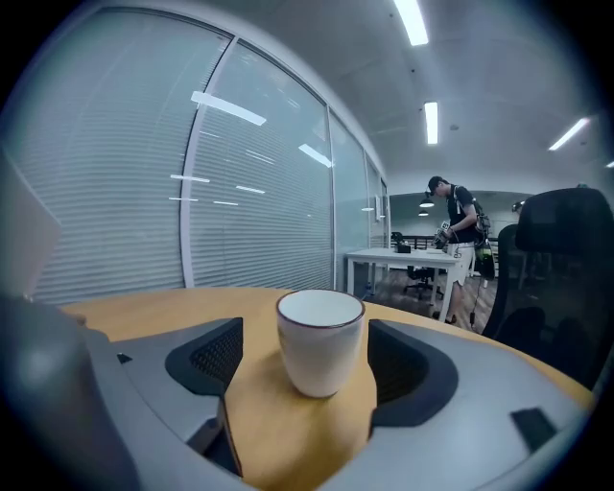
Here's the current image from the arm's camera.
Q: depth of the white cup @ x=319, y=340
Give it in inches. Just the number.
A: 3.6
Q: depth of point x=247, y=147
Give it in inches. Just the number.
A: 24.3
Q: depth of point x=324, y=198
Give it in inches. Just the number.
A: 44.9
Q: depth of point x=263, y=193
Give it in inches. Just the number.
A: 28.3
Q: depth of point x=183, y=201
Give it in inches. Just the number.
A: 16.8
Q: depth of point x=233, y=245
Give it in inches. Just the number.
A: 24.3
